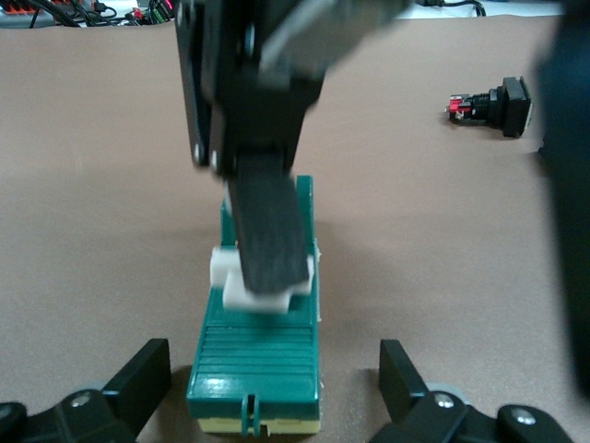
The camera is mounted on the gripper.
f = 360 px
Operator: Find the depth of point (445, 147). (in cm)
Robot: About 29.1 centimeters from the camera.
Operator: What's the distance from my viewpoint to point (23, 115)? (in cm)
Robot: About 34.4 centimeters from the camera.
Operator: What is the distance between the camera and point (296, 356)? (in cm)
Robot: Somewhere near 12.4 centimeters.
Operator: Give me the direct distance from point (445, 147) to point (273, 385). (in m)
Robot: Best guess: 0.245 meters.
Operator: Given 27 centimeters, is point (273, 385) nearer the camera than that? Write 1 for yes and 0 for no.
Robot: 1
